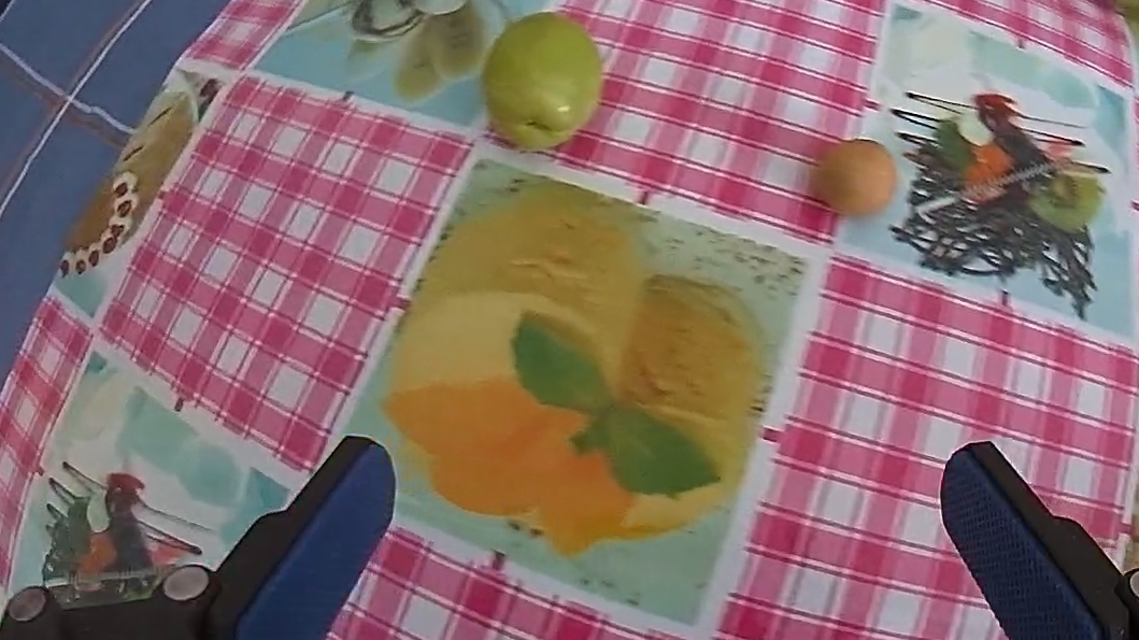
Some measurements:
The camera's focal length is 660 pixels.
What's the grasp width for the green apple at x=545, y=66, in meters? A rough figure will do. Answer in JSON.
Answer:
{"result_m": 0.04}
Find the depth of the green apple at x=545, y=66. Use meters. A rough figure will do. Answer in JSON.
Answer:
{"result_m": 0.19}
